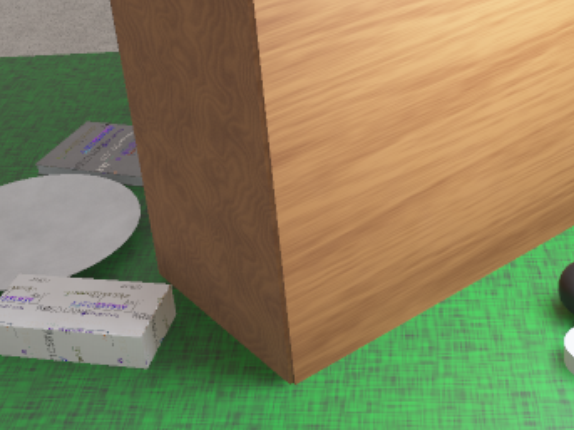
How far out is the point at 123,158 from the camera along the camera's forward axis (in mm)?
1257

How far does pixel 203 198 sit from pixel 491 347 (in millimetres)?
298

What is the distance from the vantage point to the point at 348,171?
81.4cm

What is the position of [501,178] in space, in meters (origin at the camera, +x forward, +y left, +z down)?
(0.946, -0.210, -0.036)

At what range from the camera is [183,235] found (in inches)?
37.45

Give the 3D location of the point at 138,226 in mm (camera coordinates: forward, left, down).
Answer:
(1134, 175, 14)

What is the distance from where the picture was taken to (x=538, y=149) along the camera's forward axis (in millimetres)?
965

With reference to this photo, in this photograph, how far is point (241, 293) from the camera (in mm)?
889

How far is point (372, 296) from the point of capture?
89.5 cm

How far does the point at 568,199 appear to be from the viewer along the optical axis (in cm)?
103.1

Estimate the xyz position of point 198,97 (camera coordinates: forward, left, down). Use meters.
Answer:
(0.813, 0.075, -0.099)

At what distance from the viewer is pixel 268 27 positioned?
70.6 centimetres

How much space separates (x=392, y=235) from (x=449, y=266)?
0.099m

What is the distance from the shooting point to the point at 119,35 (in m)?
0.899
